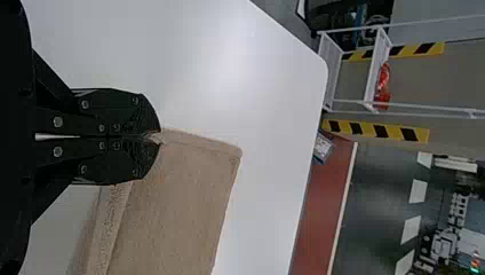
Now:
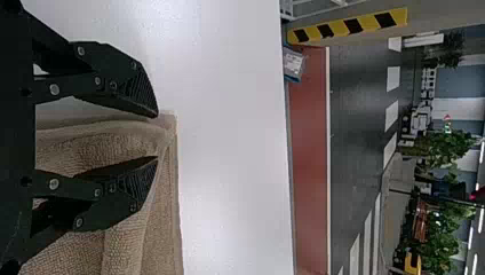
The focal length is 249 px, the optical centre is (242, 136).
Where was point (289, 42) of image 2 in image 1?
[323, 129]
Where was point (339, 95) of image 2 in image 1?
[357, 190]
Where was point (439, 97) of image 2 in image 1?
[470, 229]
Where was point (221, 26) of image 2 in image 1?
[288, 110]
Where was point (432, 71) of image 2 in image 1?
[464, 199]
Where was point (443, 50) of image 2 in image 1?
[477, 181]
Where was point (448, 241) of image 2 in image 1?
out of view
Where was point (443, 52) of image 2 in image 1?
[477, 182]
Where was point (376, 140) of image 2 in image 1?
[390, 251]
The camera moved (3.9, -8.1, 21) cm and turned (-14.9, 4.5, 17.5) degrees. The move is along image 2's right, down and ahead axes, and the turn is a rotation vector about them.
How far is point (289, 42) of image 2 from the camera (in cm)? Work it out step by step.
Match in image 1: (323, 129)
Lens distortion: small
Without the rotation = (323, 129) rotated by (14.9, -4.5, -17.5) degrees = (290, 42)
Parallax in x = 290 − 289 = 1 px, too small to triangulate
Estimated depth ≈ 197.1 cm
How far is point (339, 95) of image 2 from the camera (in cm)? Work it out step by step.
Match in image 1: (357, 190)
Lens distortion: small
Without the rotation = (357, 190) rotated by (14.9, -4.5, -17.5) degrees = (335, 92)
Parallax in x = 335 − 339 = -4 px, too small to triangulate
Estimated depth ≈ 311.4 cm
